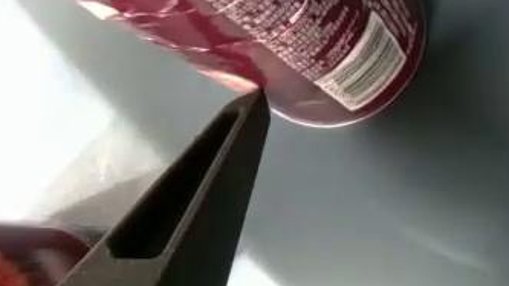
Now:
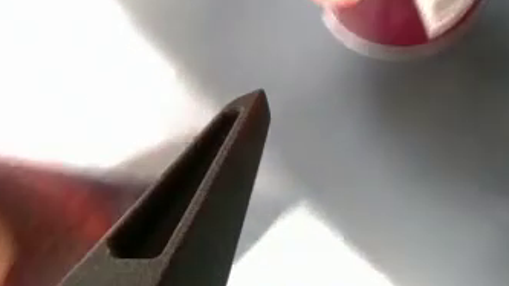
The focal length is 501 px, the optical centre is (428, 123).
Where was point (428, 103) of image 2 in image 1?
[379, 142]
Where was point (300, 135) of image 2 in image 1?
hidden
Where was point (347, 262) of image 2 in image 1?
out of view
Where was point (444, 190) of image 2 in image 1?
[396, 234]
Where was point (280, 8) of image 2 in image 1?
hidden
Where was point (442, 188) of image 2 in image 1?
[394, 233]
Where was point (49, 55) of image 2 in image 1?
out of view
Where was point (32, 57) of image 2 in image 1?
out of view
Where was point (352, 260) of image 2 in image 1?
out of view
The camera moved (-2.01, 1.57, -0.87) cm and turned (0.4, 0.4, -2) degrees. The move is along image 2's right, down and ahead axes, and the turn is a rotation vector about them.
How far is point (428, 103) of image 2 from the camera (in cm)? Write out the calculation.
Match in image 1: (379, 142)
Lens distortion: small
Corrected for the turn = (379, 142) rotated by (-0.4, -0.4, 2) degrees = (375, 144)
Disparity in x = 375 - 428 = -53 px
Pixels from centre = 375 - 428 = -53 px
Depth = (focal length * move right - pixels from centre * move ahead) / disparity = (501 * (-2.01) - (-53) * (-0.87)) / (-53) = (-1007.01 - 46.11) / (-53) = -1053.12 / (-53) = 19.9 cm
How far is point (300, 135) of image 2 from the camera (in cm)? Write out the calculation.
Match in image 1: hidden, so can't triangulate
Estimated depth ~ 20.0 cm
